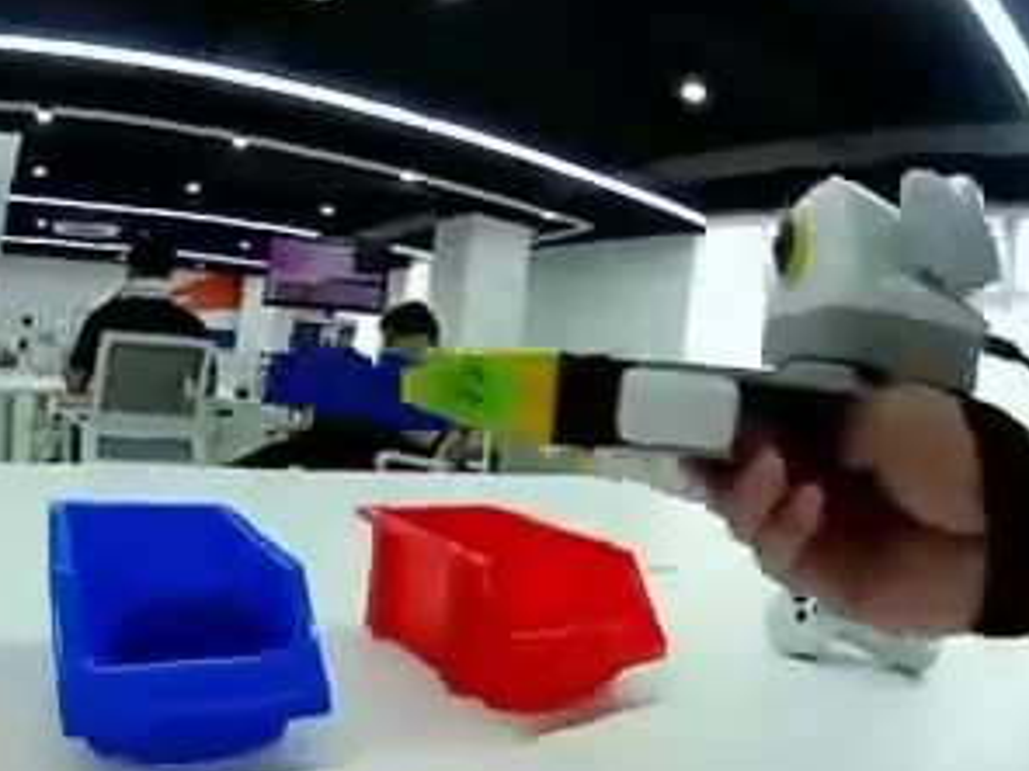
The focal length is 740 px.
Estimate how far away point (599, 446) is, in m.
0.205
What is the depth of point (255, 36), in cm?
320.8
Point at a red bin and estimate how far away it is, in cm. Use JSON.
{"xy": [509, 637], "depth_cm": 36.2}
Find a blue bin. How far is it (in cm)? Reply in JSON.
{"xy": [185, 626], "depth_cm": 39.8}
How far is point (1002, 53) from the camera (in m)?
2.093
